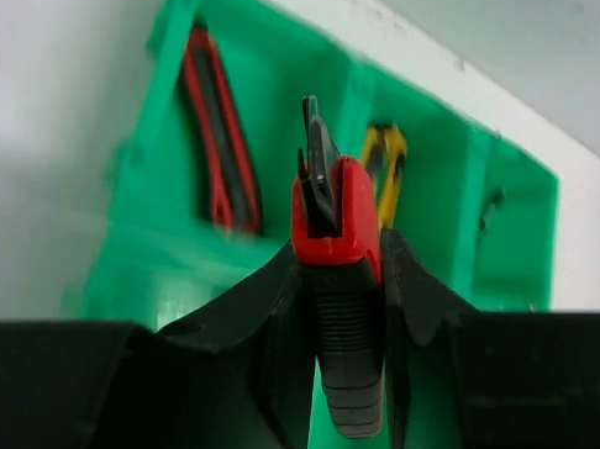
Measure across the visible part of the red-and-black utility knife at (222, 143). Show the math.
Real size ≈ 13.8 cm
Edges: (199, 23), (239, 229)
Size in the image = √((239 − 199)² + (229 − 23)²) = 210 px
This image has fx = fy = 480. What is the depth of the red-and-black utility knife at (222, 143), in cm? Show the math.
Distance from the camera = focal length × real size ÷ size in the image = 480 × 13.8 ÷ 210 = 31.5 cm
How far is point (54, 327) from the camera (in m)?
0.034
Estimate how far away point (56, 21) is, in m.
0.276
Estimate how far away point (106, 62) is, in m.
0.290
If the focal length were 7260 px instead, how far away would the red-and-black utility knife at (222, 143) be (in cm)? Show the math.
Distance from the camera = focal length × real size ÷ size in the image = 7260 × 13.8 ÷ 210 = 477.1 cm
